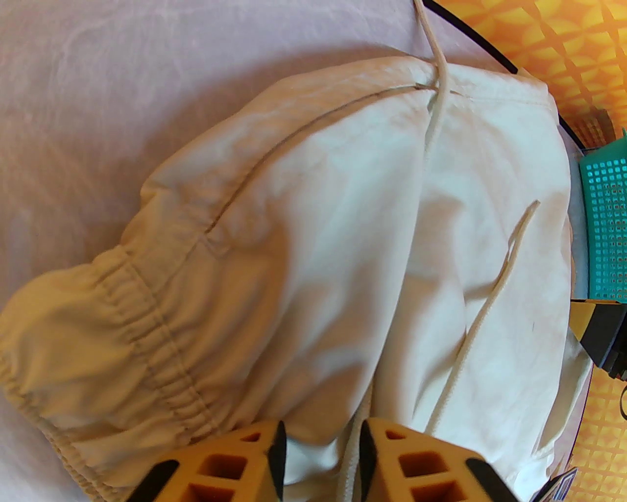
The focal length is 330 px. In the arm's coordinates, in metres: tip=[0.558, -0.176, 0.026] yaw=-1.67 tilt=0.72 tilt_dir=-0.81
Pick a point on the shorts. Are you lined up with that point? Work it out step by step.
Shorts: at (313, 221)
Spot straight below the gripper: (296, 412)
Gap right in the picture ≈ 0.001 m
Gap up in the picture ≈ 0.056 m
Picture right, in the arm's axes = (cos(yaw), sin(yaw)) = (cos(-1.67), sin(-1.67)) = (-0.099, -0.995)
Picture up, in the arm's axes = (-sin(yaw), cos(yaw)) = (0.995, -0.099)
Move = gap right × picture right + gap up × picture up = 0.001 × (-0.099, -0.995) + 0.056 × (0.995, -0.099) = (0.056, -0.007) m
Target = tip + move = (0.558, -0.176) + (0.056, -0.007) = (0.614, -0.183) m
Length of the move = √(0.056² + (-0.007)²) = 0.056 m
Lined up (within 0.02 m)? 0.056 ≥ 0.02, so no
